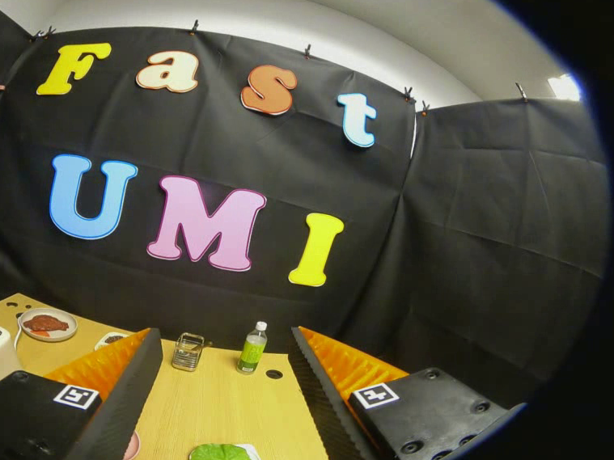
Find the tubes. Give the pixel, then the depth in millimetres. Not in the image.
How much distance separates the camera from pixel [450, 254]? Measure in millimetres. ~853 millimetres.
Depth of the round plate near [48, 324] from the viewer? Measure in millimetres. ~457 millimetres.
At which pixel can you see a green bottle, and how far away, in millimetres? [253, 348], 650 millimetres
